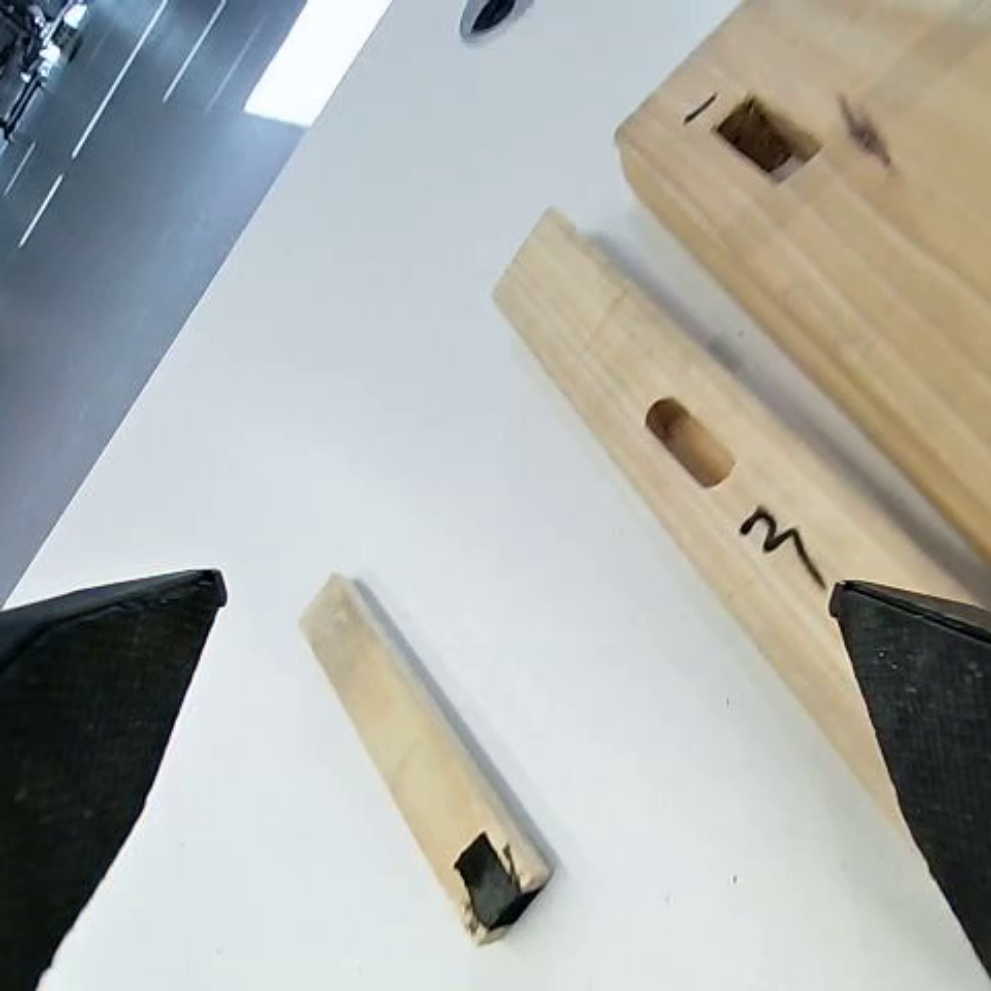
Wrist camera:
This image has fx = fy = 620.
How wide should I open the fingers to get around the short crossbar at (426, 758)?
about 2.7 centimeters
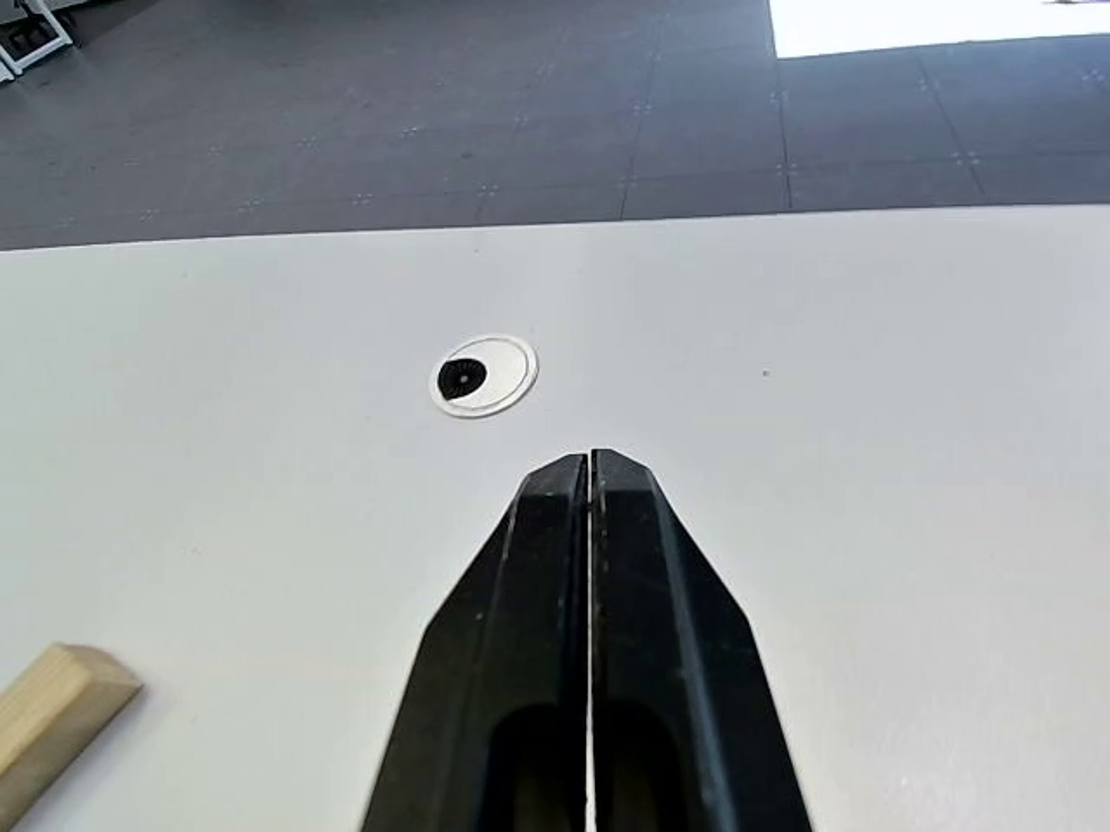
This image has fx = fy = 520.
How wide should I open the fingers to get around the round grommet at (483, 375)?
about 6.1 centimeters
